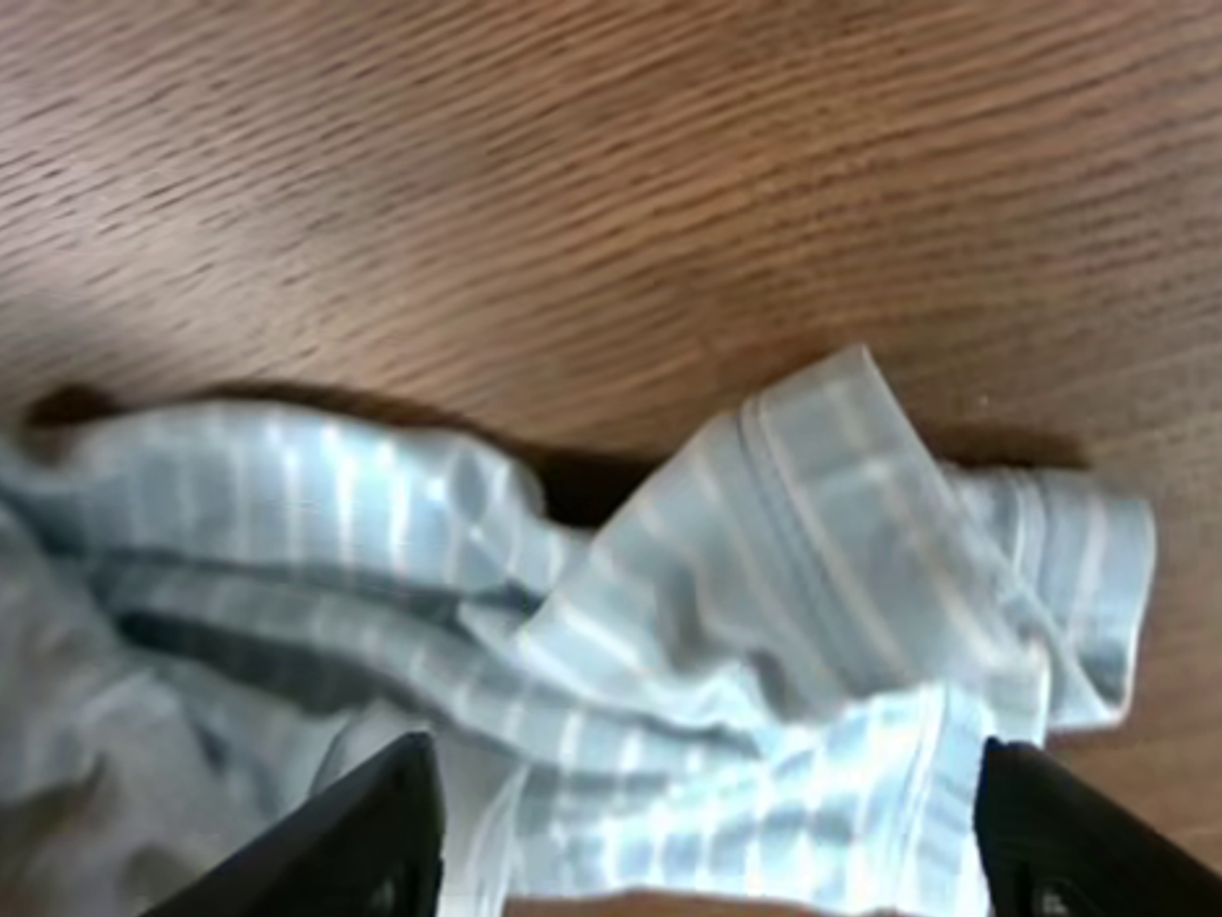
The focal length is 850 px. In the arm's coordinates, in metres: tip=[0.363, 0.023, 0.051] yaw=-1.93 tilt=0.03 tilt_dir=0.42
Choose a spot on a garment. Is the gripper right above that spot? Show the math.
Garment: pixel (254, 584)
Where the gripper would land: (736, 554)
Offset right in the picture ≈ -0.092 m
Offset up in the picture ≈ -0.015 m
Picture right, in the arm's axes = (cos(yaw), sin(yaw)) = (cos(-1.93), sin(-1.93)) = (-0.352, -0.936)
Picture up, in the arm's axes = (-sin(yaw), cos(yaw)) = (0.936, -0.352)
Move = offset right × picture right + offset up × picture up = -0.092 × (-0.352, -0.936) + (-0.015) × (0.936, -0.352) = (0.018, 0.091) m
Goal = tip + move = (0.363, 0.023) + (0.018, 0.091) = (0.381, 0.114) m
Distance to move = √(0.018² + 0.091²) = 0.093 m
Lined up (within 0.02 m)? 0.093 ≥ 0.02, so no
